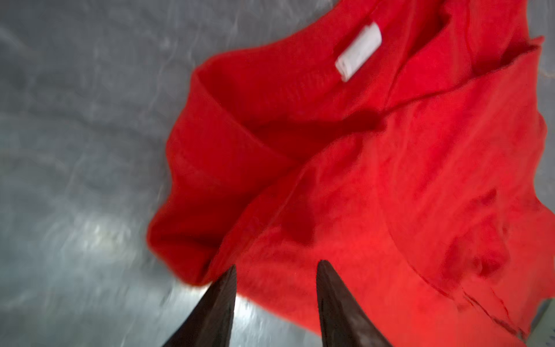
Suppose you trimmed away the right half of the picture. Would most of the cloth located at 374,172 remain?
no
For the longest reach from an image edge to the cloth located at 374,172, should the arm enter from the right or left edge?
left
